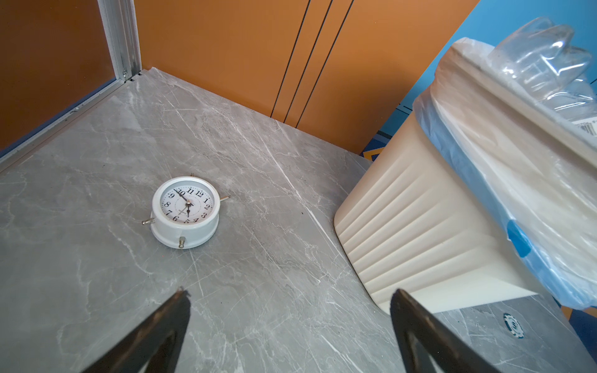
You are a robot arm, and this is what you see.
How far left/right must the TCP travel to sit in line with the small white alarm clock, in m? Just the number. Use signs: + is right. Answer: -0.139
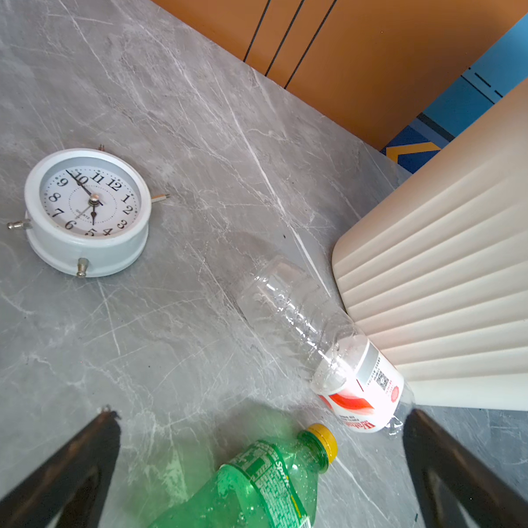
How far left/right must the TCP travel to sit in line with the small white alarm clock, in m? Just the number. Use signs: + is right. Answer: -0.131
